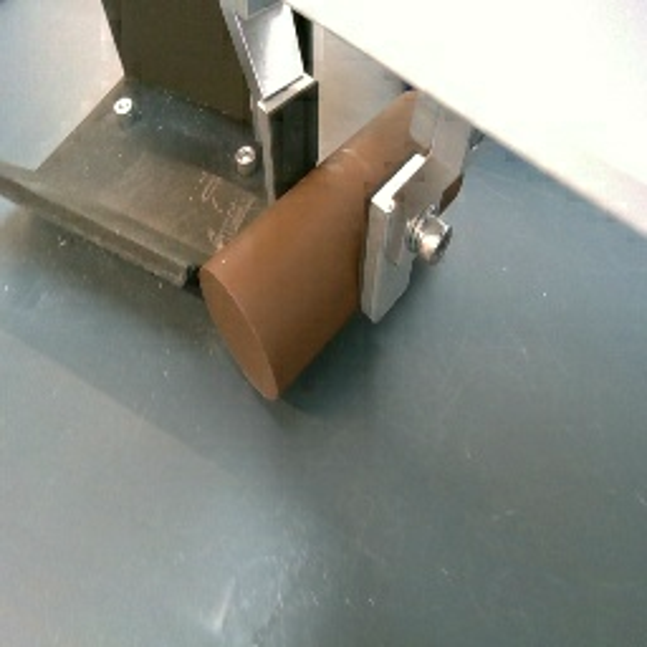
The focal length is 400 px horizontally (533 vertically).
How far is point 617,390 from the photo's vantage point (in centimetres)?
15.2

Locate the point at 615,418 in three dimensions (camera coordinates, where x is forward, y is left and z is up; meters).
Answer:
(0.147, -0.112, -0.027)

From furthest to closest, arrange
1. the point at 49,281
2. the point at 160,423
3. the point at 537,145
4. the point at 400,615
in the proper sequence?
the point at 49,281 > the point at 160,423 > the point at 400,615 > the point at 537,145

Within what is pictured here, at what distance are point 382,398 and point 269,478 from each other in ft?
0.157

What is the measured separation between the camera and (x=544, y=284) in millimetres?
173

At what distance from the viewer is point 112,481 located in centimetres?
13.8

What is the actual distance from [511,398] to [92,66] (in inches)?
10.84

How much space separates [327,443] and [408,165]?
77 mm

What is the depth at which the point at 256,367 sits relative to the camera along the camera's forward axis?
126 millimetres

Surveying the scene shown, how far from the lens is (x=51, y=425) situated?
0.480 ft

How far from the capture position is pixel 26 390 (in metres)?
0.152

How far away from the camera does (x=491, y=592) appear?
12.3 cm

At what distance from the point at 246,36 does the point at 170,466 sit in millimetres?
109

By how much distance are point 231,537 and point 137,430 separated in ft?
0.154

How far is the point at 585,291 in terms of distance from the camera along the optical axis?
0.172 metres

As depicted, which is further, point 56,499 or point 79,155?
point 79,155

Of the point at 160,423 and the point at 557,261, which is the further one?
the point at 557,261

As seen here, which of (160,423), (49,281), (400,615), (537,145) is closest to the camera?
(537,145)

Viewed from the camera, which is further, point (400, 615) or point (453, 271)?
point (453, 271)

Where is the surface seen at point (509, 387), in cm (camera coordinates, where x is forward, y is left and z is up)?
(15.2, -7.5, -1.9)

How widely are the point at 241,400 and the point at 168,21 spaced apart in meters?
0.147

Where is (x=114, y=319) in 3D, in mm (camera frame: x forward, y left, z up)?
(166, 85, 1)

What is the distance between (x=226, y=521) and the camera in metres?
0.132
